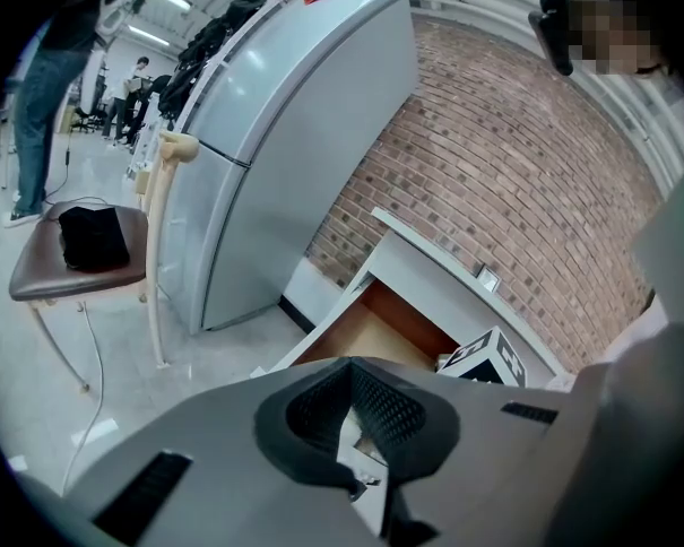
Question: in the picture how much farther away the grey refrigerator @ column 280, row 156 is than the surface at column 386, row 258
Tell me briefly.
Answer: About 13.6 cm.

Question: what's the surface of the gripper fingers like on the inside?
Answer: black with a textured grid pattern

Question: I need the actual distance from the surface at column 258, row 321 to the surface at column 236, row 298, not the on-screen one. Tell me briefly.
Answer: Around 22.9 cm, point to point.

Question: What's the straight distance from the grey refrigerator @ column 280, row 156 over to the surface at column 343, row 173? Tell me briefly.
Answer: roughly 35.1 cm

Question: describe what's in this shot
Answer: A wrist or gripper camera view of an indoor room with a fridge, a brick-patterned wall, an open drawer, a brown-seated chair and a few people around.

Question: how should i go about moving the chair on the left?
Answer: Take the black item off the seat and clear the cable first, then lift it by the frame.

